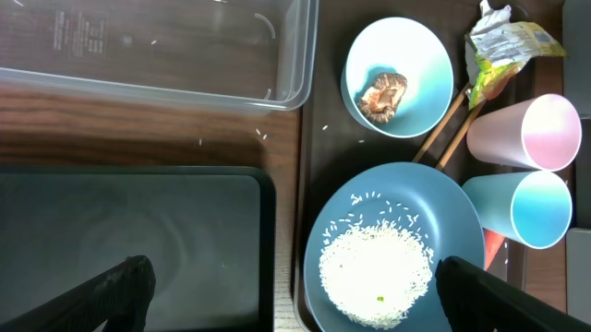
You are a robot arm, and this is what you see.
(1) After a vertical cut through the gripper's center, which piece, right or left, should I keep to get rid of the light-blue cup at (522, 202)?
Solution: left
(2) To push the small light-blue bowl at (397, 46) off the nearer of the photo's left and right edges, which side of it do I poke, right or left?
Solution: left
